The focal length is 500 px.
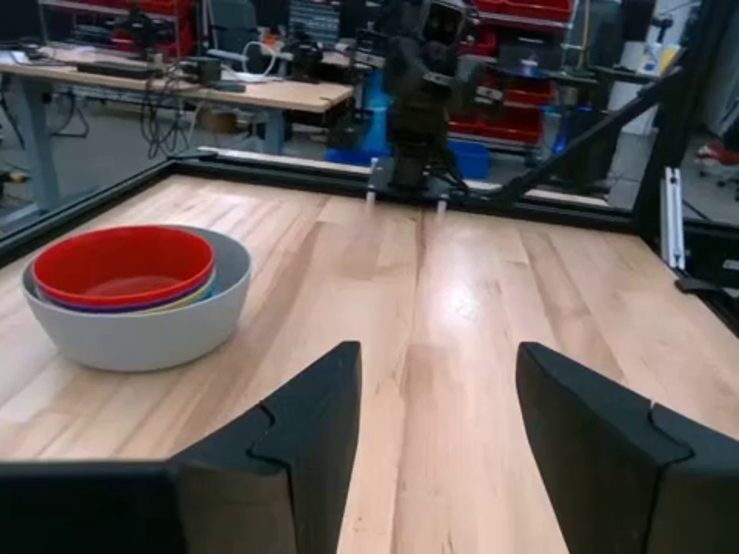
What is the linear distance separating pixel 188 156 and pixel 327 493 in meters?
0.814

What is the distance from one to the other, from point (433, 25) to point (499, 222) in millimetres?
293

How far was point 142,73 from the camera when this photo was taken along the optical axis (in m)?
2.096

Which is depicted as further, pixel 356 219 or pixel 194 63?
pixel 194 63

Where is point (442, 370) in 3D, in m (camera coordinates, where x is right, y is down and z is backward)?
(0.059, 0.075, -0.398)

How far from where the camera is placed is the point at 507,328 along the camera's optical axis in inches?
18.24

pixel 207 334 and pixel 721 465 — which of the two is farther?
pixel 207 334

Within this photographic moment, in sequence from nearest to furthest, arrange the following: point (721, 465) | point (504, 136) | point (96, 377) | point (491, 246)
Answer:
point (721, 465) → point (96, 377) → point (491, 246) → point (504, 136)

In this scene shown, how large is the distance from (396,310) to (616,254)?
0.369m

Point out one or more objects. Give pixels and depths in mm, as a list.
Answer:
- yellow bowl (183, 302): 352 mm
- dark blue bowl (116, 310): 328 mm

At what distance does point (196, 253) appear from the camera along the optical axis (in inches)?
16.08

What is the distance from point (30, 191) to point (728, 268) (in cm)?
331.2

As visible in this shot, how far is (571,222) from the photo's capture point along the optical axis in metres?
0.748

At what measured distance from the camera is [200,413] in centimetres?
33.4

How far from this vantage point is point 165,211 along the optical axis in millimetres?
646

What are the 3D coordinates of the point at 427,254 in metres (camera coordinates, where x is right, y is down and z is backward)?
(0.071, -0.027, -0.602)

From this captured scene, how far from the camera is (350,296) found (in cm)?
49.1

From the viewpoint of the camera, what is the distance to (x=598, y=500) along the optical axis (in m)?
0.071
